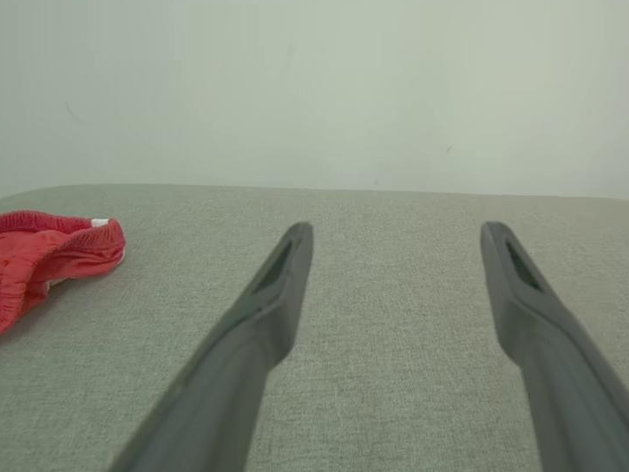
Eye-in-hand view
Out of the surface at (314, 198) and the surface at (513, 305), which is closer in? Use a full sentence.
Measured from the camera, the closer of the surface at (314, 198) and the surface at (513, 305) is the surface at (513, 305).
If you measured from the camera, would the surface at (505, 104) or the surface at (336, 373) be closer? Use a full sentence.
Depth-wise, of the surface at (505, 104) and the surface at (336, 373), the nearer is the surface at (336, 373).
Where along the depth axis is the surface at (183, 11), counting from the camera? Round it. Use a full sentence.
Looking through the camera, the surface at (183, 11) is about 0.59 metres away.
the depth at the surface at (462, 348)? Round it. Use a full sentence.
The photo places the surface at (462, 348) at a depth of 0.26 metres.
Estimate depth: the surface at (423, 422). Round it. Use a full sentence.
The camera's distance to the surface at (423, 422) comes out to 0.22 metres.
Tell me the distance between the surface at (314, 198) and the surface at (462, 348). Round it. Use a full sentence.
The distance from the surface at (314, 198) to the surface at (462, 348) is 0.24 metres.
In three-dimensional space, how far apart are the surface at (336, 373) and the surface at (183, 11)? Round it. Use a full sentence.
The surface at (336, 373) and the surface at (183, 11) are 0.55 metres apart.
